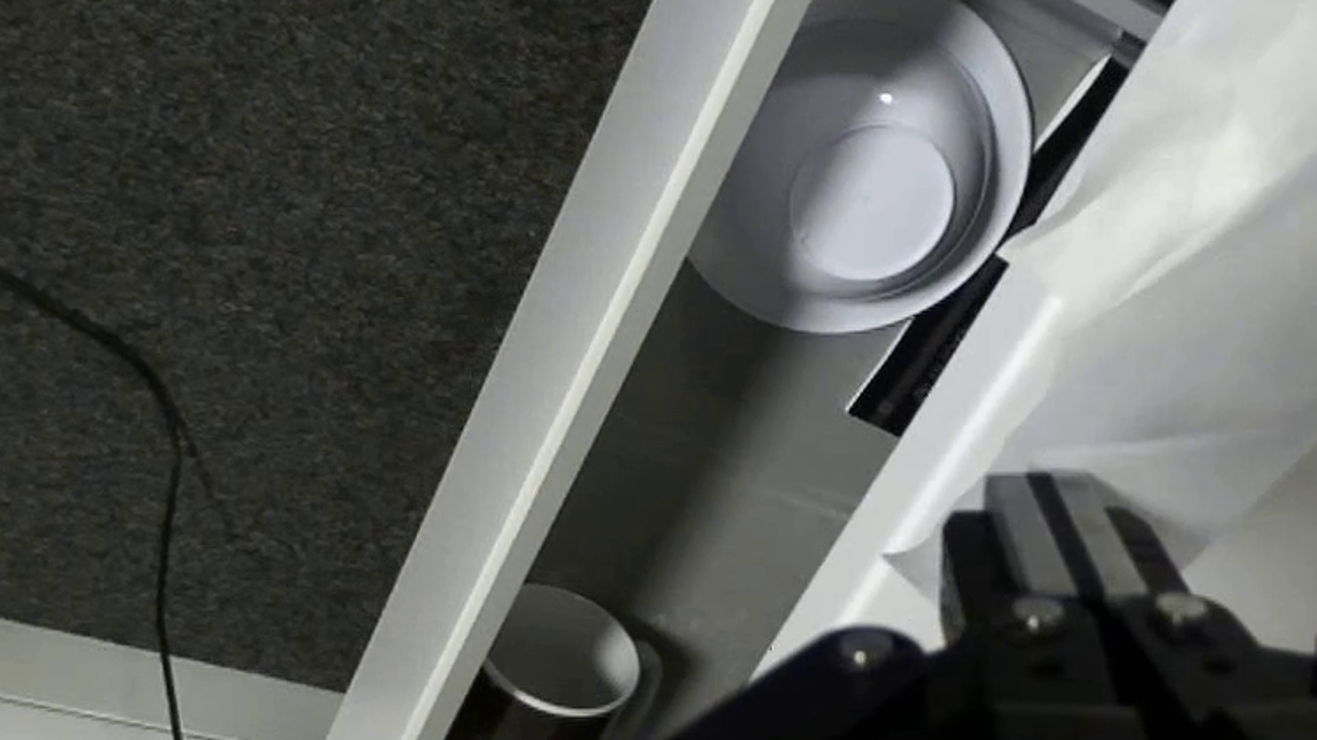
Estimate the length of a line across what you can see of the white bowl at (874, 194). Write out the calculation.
Physical span ≈ 15.9 cm
Edge pixels: (802, 330), (964, 6)
Span in pixels = √((964 − 802)² + (330 − 6)²) = 362 px
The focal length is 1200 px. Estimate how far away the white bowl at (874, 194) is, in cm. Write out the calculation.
Depth = focal length × physical span ÷ span in pixels = 1200 × 15.9 ÷ 362 = 52.7 cm
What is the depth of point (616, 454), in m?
0.594
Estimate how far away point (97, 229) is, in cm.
118.8
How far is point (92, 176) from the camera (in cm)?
116.0
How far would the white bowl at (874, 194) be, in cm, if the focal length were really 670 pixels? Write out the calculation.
Depth = focal length × physical span ÷ span in pixels = 670 × 15.9 ÷ 362 = 29.4 cm
